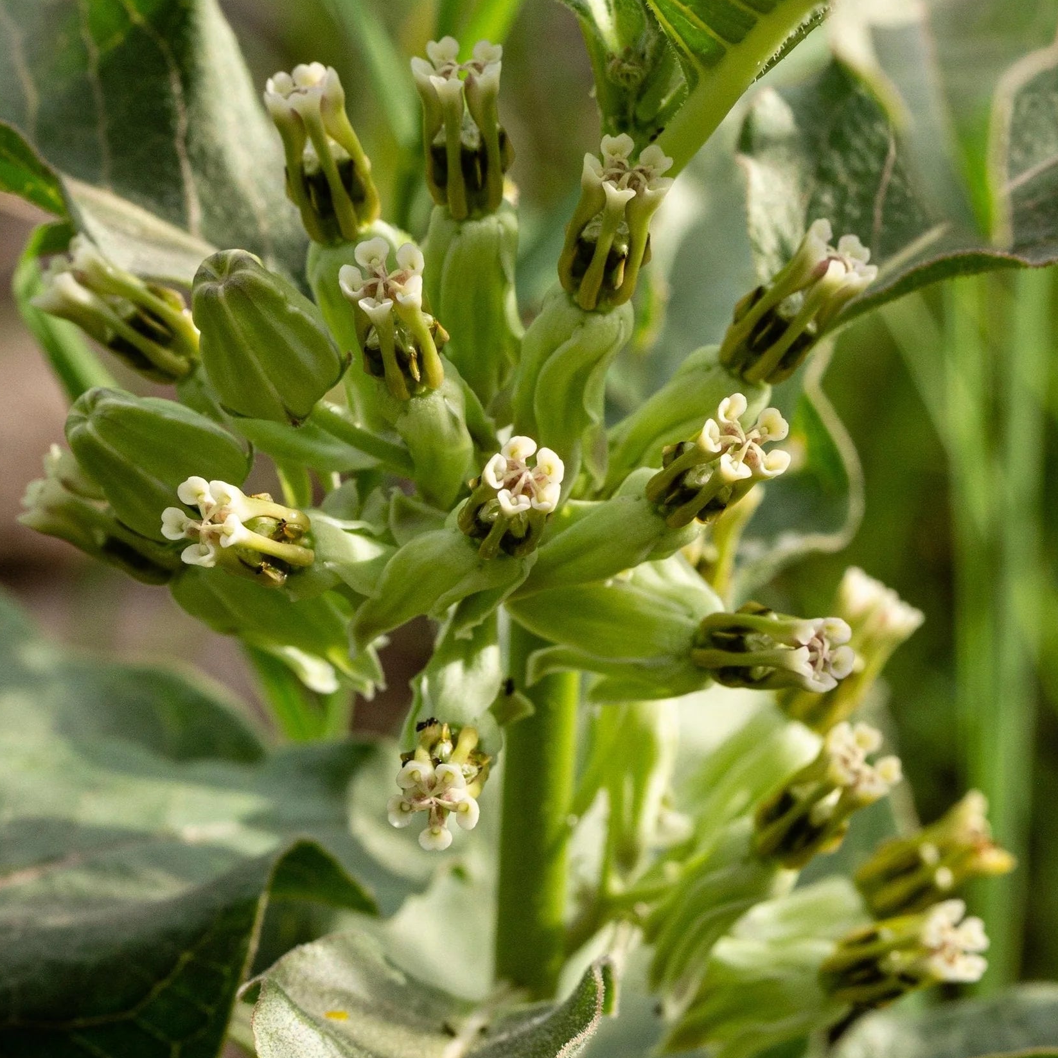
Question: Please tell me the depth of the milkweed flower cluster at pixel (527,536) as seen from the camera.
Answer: Estimated at 14.3 cm.

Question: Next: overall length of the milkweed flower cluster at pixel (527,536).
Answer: It comes to about 6.2 cm.

